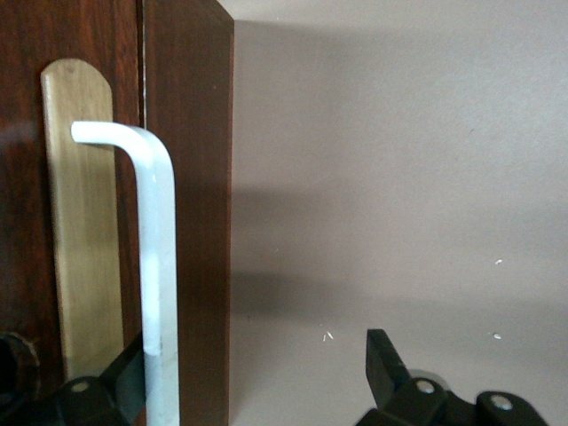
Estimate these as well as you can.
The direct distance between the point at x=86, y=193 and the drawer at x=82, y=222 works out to 1.1 centimeters.
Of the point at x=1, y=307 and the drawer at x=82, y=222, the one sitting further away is the drawer at x=82, y=222.
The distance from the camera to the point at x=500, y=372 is 24.9 centimeters.
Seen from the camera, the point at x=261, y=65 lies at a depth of 25.6 centimeters.
